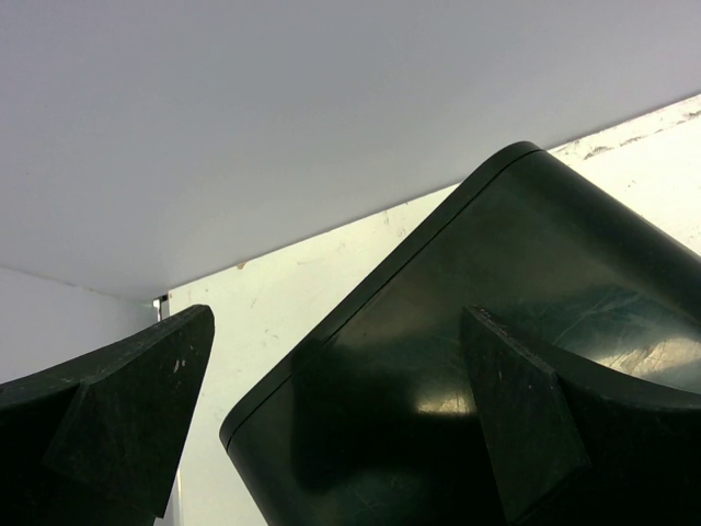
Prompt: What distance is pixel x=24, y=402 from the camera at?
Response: 6.7 centimeters.

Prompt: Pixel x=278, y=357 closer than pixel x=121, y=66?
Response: Nope.

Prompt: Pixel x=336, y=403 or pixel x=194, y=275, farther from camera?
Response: Pixel x=194, y=275.

